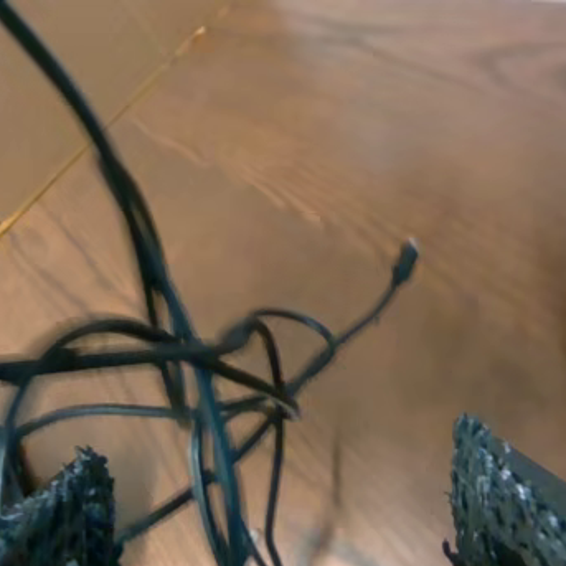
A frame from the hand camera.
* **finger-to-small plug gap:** 401 mm.
